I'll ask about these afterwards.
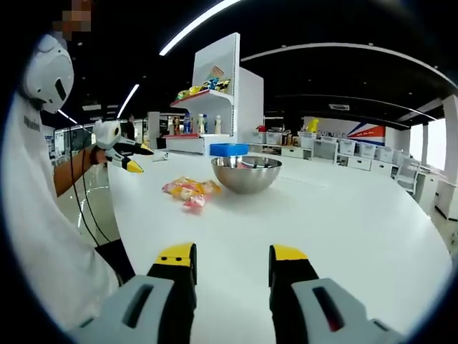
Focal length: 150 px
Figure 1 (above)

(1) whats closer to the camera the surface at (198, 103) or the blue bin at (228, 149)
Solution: The blue bin at (228, 149), I think.
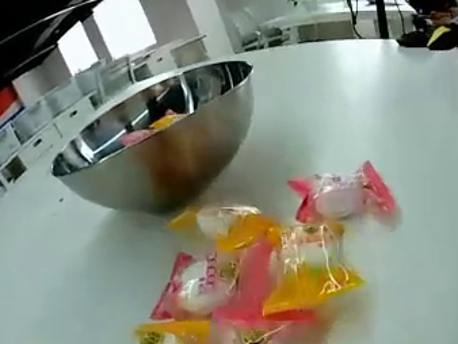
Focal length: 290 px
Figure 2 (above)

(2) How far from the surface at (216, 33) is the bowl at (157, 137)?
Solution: ~444.3 centimetres
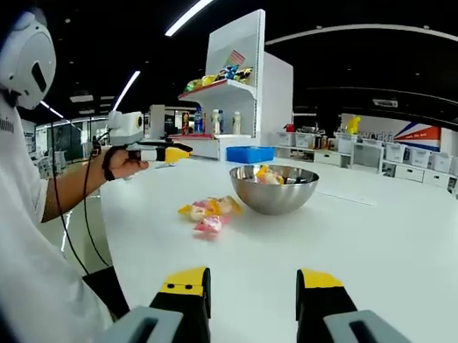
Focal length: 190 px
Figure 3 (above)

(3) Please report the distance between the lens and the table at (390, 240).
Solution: I'd estimate 23.1 centimetres.
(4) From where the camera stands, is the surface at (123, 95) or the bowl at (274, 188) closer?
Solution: The bowl at (274, 188), it seems.
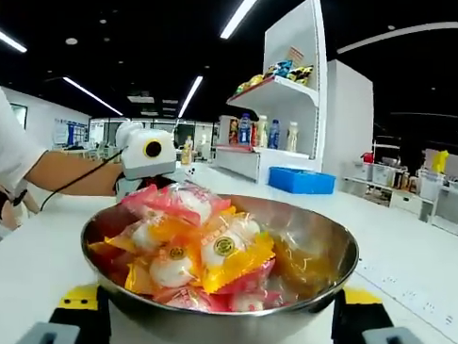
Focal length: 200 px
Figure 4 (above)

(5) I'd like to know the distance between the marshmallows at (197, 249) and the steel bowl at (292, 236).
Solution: 10.2 centimetres
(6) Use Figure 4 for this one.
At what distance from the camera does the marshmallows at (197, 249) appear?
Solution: I'd estimate 12.9 centimetres.
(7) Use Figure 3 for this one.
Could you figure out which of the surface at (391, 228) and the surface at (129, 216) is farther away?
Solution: The surface at (129, 216) sits farther back.
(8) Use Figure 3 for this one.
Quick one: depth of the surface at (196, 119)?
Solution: Maybe 136.8 centimetres.
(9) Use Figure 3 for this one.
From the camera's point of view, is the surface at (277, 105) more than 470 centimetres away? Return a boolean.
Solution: false
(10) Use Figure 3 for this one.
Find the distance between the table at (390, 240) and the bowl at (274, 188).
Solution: Roughly 25.7 centimetres.
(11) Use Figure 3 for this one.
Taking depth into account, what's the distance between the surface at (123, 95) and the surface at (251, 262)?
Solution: Approximately 661.8 centimetres.
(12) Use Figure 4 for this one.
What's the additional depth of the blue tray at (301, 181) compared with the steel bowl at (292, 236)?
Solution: Roughly 58.0 centimetres.
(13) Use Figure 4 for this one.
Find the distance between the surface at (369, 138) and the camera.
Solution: Depth: 271.0 centimetres.
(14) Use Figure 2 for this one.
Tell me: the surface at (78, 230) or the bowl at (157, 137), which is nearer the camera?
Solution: The bowl at (157, 137) sits closer.
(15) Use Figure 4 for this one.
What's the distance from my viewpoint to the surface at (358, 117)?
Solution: Looks like 259.3 centimetres.
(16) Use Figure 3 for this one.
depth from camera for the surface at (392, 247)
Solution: That's 20.9 centimetres.
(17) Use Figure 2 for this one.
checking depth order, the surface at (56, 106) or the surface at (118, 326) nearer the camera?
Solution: Going with the surface at (118, 326).
